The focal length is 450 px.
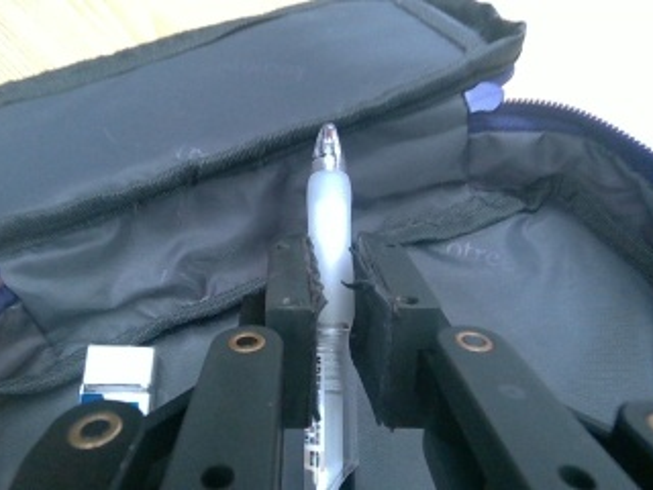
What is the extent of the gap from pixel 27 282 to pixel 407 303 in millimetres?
108

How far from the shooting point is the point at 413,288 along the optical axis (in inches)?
3.13

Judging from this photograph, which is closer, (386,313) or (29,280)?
(386,313)

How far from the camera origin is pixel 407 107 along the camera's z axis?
143mm

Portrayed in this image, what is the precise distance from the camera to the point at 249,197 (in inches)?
5.54

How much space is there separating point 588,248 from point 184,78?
6.07 inches

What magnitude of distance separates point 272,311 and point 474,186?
0.371 ft

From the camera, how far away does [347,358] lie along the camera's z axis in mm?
86

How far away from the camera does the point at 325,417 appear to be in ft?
0.261

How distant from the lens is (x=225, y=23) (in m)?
0.191

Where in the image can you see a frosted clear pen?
[329,239]

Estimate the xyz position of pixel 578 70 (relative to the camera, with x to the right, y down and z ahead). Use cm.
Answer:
(11.4, -7.9, 20.9)

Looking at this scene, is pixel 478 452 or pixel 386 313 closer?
pixel 478 452

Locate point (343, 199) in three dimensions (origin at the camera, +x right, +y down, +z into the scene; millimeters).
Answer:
(4, -11, 107)

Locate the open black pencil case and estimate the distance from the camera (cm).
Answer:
(198,131), 14.0 cm

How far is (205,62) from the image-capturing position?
17.2 cm

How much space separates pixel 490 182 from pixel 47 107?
0.167 meters

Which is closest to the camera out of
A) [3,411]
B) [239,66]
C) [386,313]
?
[386,313]

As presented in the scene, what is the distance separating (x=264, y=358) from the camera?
6.5cm
